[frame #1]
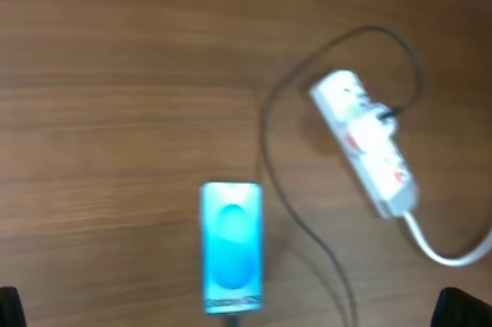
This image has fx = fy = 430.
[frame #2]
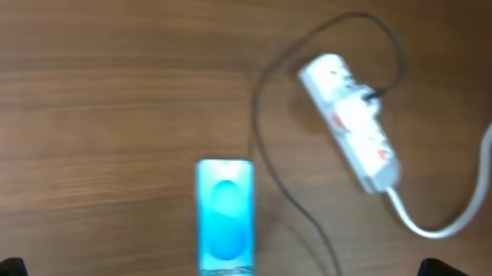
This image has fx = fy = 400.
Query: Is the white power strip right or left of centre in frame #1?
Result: right
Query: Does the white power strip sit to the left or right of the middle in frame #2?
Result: right
